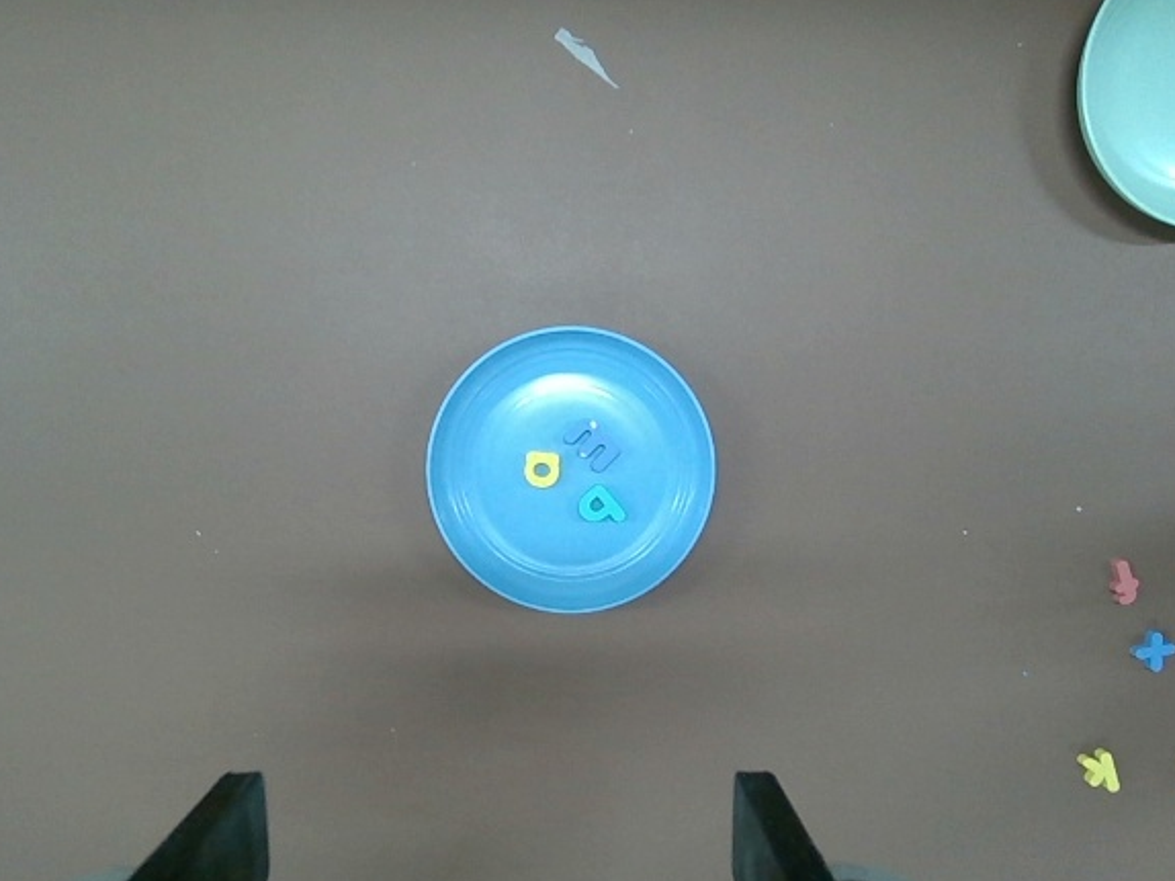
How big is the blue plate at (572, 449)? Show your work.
Physical size ≈ 19.6 cm
Opposite edges: (428, 469), (715, 469)
Size in pixels = 715 - 428 = 287 px
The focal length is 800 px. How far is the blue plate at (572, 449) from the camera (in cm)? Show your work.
Depth = focal length · physical size / size in pixels = 800 · 19.6 / 287 = 54.6 cm
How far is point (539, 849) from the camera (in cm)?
60.1
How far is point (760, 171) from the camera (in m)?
0.54
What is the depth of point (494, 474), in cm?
55.6
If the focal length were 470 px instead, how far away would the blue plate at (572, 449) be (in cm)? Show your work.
Depth = focal length · physical size / size in pixels = 470 · 19.6 / 287 = 32.1 cm
